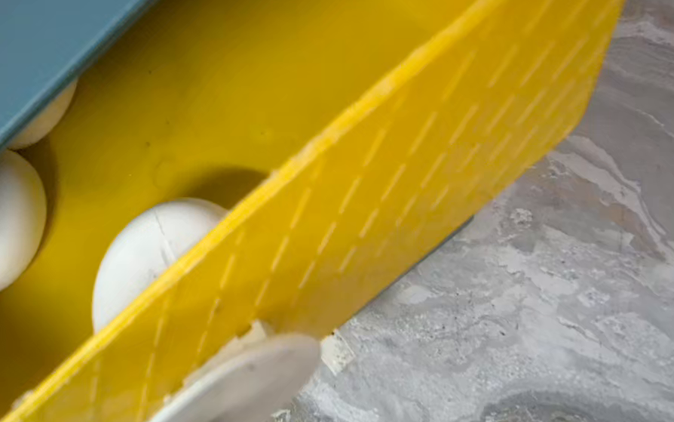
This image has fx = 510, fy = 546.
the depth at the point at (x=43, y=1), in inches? 3.7
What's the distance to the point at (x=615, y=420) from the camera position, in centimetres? 25.2
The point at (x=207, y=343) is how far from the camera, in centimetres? 8.7
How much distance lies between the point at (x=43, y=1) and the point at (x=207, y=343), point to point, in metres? 0.074
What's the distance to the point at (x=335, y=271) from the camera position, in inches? 4.0
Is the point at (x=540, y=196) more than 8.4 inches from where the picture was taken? yes
